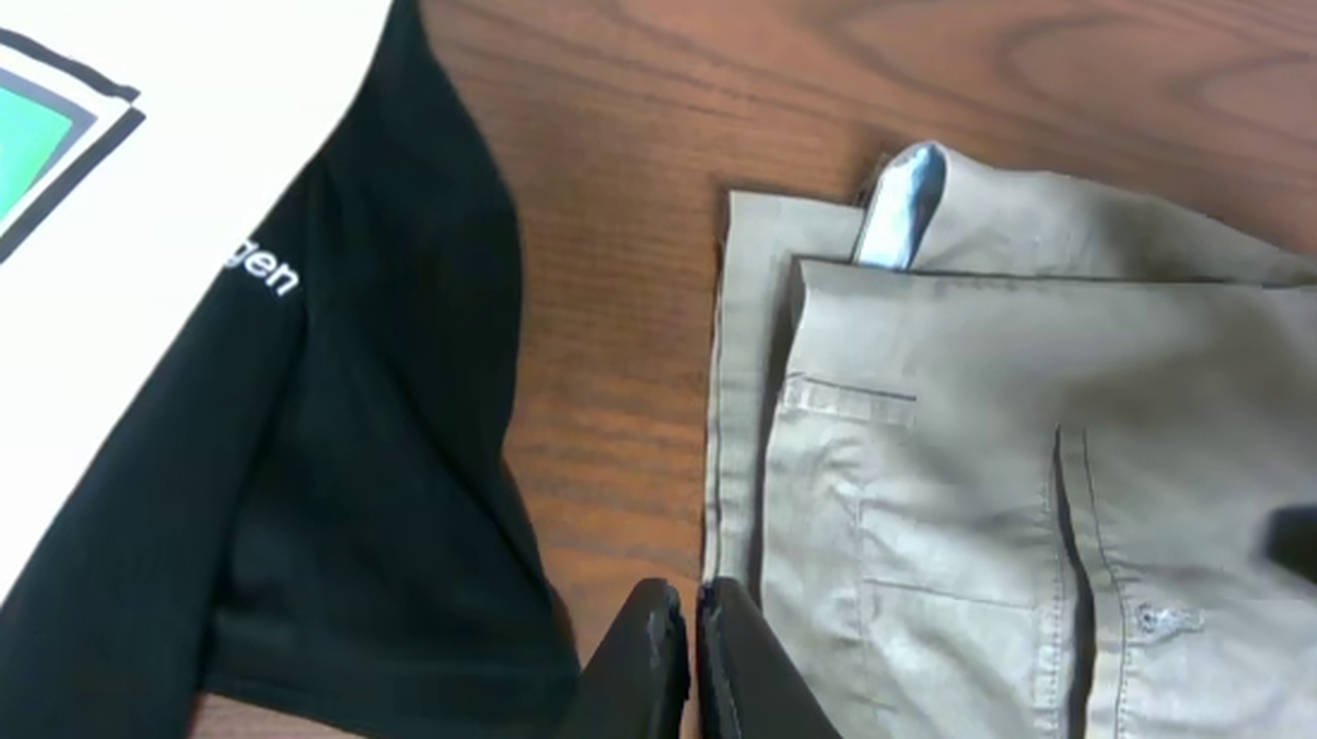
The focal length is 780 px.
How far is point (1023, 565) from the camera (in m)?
0.259
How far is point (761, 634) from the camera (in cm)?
7.6
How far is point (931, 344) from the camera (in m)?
0.273
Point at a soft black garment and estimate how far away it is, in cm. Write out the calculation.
Position in the image: (377, 461)
Edges: (157, 367), (569, 632)
Size in the image = √((569 − 157)² + (632 − 367)²) = 490 px
Real size ≈ 14.5 cm
Depth = focal length × real size ÷ size in the image = 780 × 14.5 ÷ 490 = 23.1 cm
